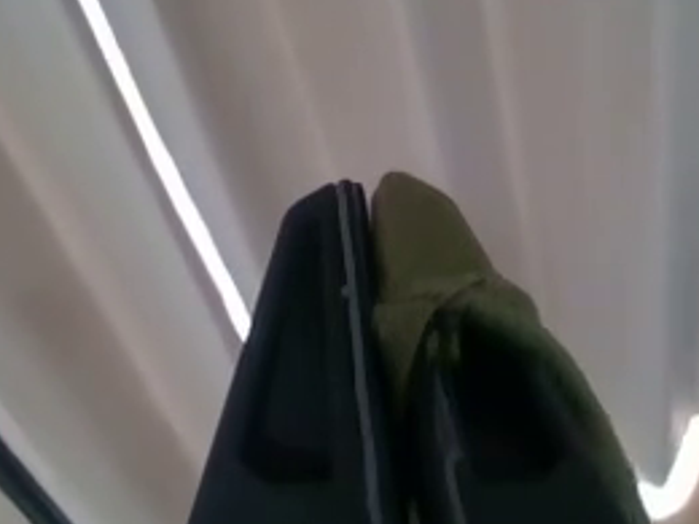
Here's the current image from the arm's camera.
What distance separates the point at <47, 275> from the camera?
74.5 centimeters.

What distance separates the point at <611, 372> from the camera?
97.5 centimeters.

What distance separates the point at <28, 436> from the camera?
80.8 centimeters.

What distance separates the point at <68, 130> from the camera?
61.8 centimeters.

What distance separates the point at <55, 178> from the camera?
67.1 centimeters.

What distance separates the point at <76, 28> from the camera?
55.2 centimeters.

